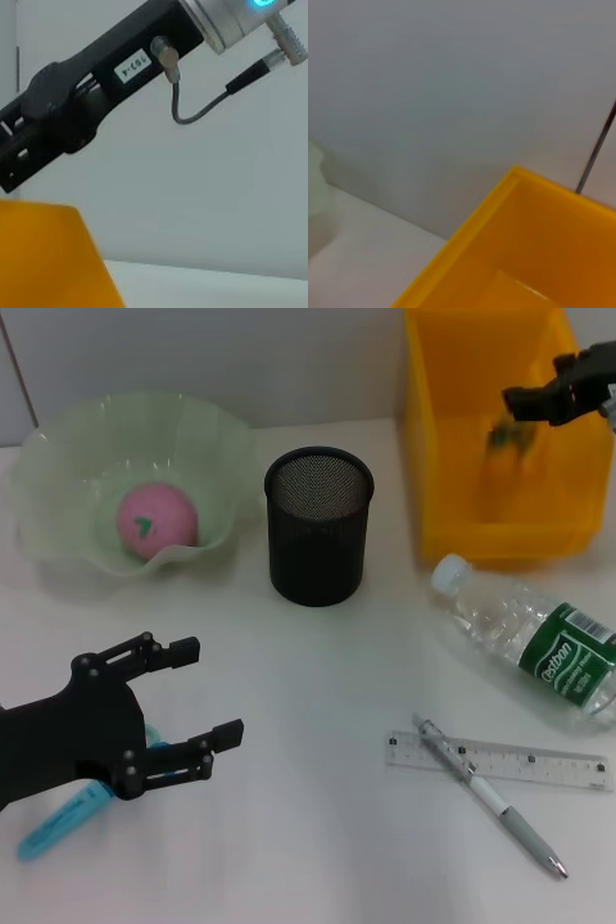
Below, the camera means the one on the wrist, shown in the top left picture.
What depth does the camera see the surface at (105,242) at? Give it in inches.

34.1in

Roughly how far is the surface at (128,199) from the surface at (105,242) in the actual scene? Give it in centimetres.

4.9cm

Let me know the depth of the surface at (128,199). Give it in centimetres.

85.4cm

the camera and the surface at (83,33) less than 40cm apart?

no

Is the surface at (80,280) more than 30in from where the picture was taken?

no

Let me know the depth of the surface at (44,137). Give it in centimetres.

48.3cm

